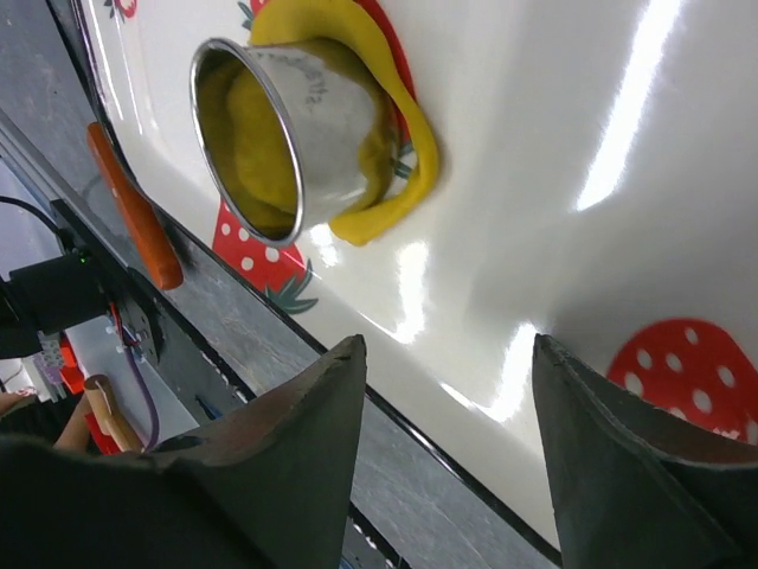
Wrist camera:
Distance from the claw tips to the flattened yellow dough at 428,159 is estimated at 5.4 centimetres.
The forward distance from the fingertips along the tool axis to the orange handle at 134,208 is 15.8 centimetres.
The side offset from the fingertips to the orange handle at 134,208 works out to 20.0 centimetres left.
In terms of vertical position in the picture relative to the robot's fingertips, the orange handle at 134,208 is further up.
